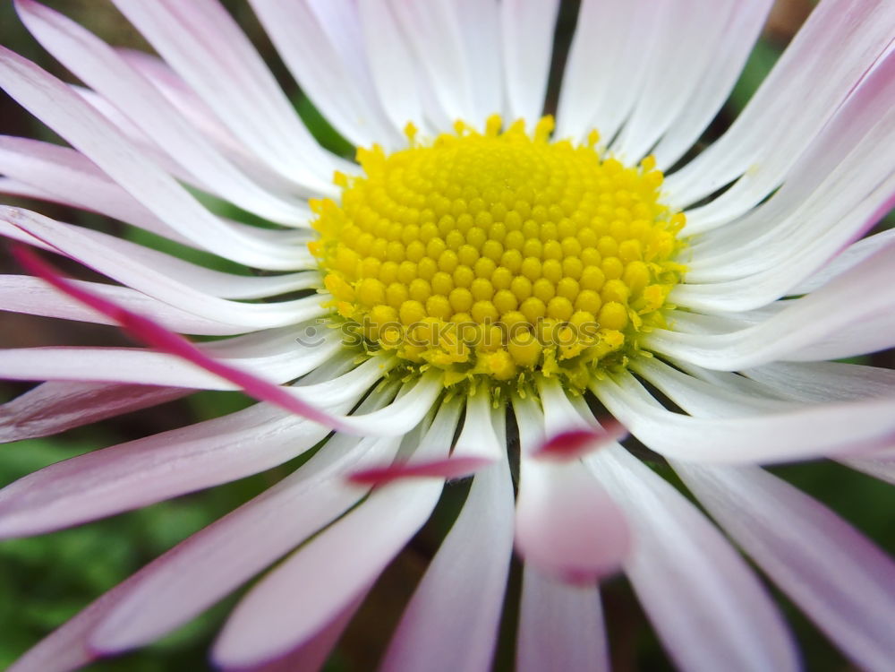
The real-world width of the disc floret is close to one centimetre.
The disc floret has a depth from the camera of three centimetres.
